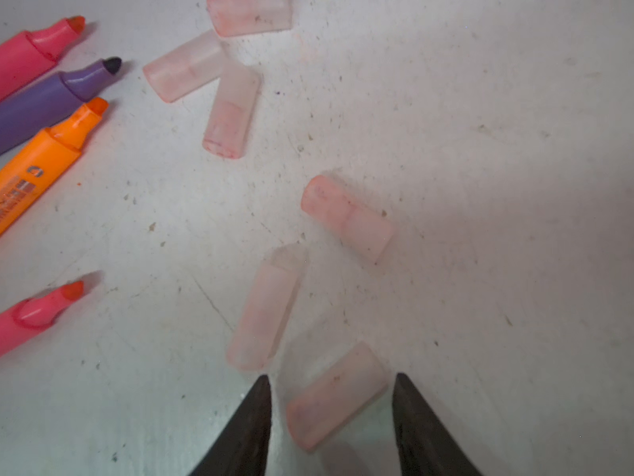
(1) With sorted(objs, key=lambda o: o.x), would the orange pen at (24, 181) appear after or before a detection at the image's centre column?
Solution: before
(2) As a diptych made by cutting this image in two, which panel omits the orange pen at (24, 181), right or left?
Solution: right
(3) Is the purple pen at (37, 103) closer to the image's left edge than to its right edge?
Solution: yes
(4) After a quarter turn clockwise of the image, which of the orange pen at (24, 181) or the pink pen at (12, 62) lies closer to the right edge?
Solution: the pink pen
(5) If one arm comes in from the left edge of the photo and another from the right, which arm is farther from the pink pen at (12, 62), right or left?
Solution: right
